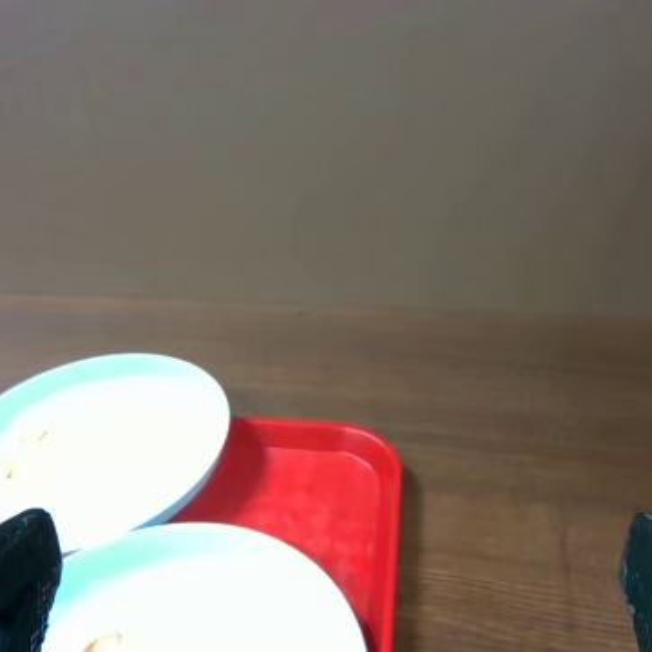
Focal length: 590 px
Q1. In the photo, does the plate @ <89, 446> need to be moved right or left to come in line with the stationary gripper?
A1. right

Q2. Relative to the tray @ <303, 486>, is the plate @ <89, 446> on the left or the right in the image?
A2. left

